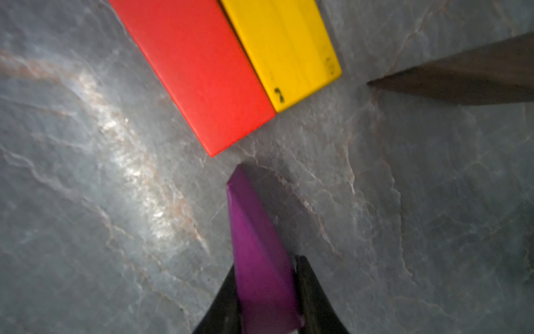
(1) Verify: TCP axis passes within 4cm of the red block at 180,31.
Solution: No.
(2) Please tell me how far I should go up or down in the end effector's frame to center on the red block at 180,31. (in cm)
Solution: It's 9.6cm up.
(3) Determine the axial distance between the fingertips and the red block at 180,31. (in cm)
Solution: About 1.0cm, forward only.
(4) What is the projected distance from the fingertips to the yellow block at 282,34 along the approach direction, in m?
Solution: I'd say 0.016m.
